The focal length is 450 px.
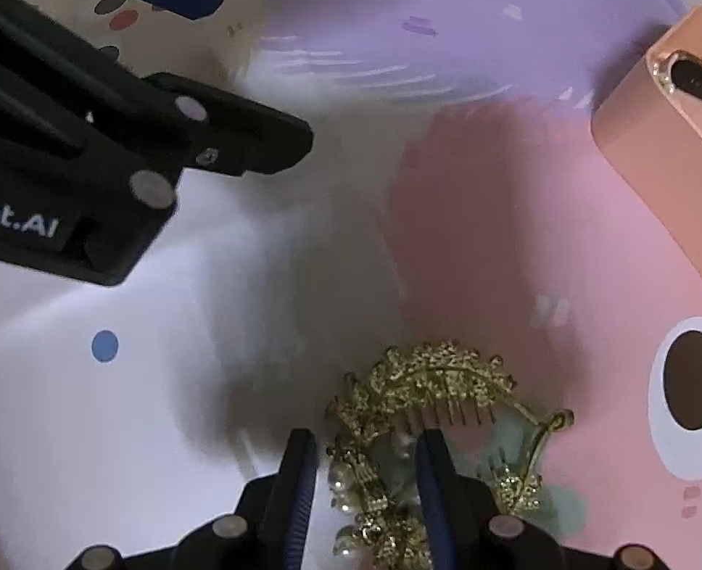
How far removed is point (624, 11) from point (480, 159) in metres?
0.165

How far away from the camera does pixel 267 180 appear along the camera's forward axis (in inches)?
5.70

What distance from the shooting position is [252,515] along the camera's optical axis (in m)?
0.082

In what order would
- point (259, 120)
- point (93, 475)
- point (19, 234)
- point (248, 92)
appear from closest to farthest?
point (19, 234) < point (259, 120) < point (93, 475) < point (248, 92)

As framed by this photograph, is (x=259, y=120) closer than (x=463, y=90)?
Yes

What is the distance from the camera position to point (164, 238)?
13.8 cm

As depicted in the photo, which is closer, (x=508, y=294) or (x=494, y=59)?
(x=508, y=294)

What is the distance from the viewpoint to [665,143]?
125 millimetres

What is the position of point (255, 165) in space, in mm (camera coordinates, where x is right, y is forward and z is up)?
(-24, 110, 31)

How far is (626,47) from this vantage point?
0.578ft

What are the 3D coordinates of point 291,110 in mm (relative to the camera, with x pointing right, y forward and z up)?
(-22, 152, 64)

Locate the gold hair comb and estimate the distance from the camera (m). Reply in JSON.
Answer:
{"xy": [368, 494], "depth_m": 0.120}

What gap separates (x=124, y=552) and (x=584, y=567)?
13.5 centimetres

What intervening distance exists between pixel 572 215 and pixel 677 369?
0.075 meters

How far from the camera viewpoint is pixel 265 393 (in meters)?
0.129

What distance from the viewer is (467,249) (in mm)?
143

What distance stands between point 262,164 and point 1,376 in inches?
4.86

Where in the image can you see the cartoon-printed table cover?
(233, 481)

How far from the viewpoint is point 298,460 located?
99 mm
